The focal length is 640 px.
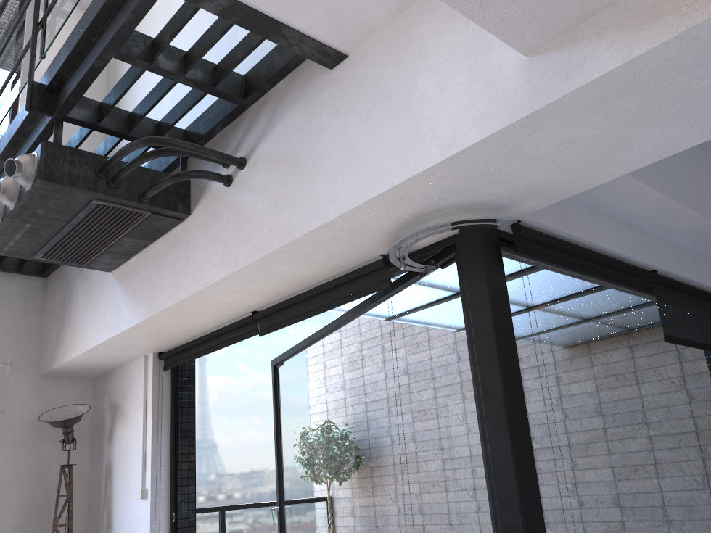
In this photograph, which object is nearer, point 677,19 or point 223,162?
point 677,19

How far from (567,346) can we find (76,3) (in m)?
2.51

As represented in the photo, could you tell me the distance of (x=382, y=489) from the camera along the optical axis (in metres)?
3.08

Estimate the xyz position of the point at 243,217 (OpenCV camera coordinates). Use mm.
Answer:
(-495, -214, 2844)

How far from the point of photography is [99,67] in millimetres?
2606

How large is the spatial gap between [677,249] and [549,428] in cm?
164

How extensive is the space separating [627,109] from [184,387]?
3.36 m

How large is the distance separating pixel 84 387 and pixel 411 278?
3.09 m

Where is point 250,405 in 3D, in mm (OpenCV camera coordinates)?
(-6831, 9077, 41667)

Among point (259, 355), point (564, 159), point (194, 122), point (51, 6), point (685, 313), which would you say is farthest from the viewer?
point (259, 355)

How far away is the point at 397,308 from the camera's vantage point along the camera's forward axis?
10.1 feet

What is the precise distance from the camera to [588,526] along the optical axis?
8.11ft

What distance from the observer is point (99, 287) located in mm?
4016

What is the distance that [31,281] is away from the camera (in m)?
4.78

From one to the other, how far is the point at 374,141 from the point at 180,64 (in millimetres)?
1006

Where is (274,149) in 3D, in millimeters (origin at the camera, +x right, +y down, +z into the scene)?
(-344, -499, 2743)

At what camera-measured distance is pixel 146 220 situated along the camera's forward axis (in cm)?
321

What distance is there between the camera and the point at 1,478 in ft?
14.0

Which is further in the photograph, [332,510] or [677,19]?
[332,510]

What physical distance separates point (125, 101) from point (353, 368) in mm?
1764

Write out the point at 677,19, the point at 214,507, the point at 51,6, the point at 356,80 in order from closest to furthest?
the point at 677,19, the point at 356,80, the point at 51,6, the point at 214,507

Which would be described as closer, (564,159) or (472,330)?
(564,159)

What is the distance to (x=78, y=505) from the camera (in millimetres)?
4538
